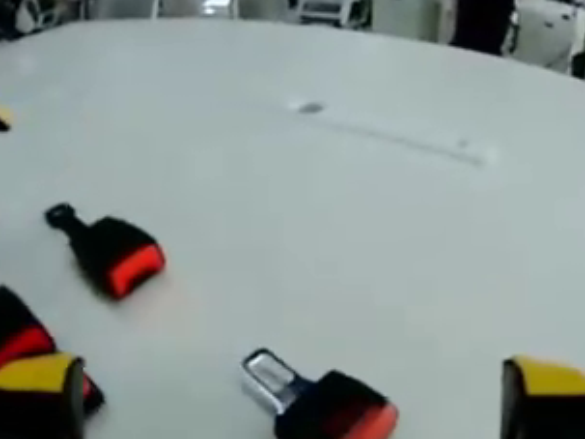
What's the camera's distance to the spot at (506, 41), in centimeters? Just the number.
Answer:
228.2
What's the camera's distance to the spot at (269, 412), in centimeters? Just the number.
Answer:
20.8
What's the camera's distance to the spot at (558, 84), in centimeters? Just the number.
Answer:
73.3
What's the camera's distance to the spot at (151, 66), in centimeters? Just the number.
Answer:
78.3
What's the camera's distance to the spot at (107, 194), in centimeters? Just the number.
Answer:
37.9
What's the camera's distance to the spot at (111, 47), in centimeters? Just the number.
Answer:
99.9
Tell me the distance from the viewpoint to the spot at (514, 391). Measure in centimeters. Just the number.
Answer:
8.6
Please compute the straight-line distance between the spot at (558, 84) and the spot at (111, 47). Measure in centimeters. Just the number.
Answer:
116.3
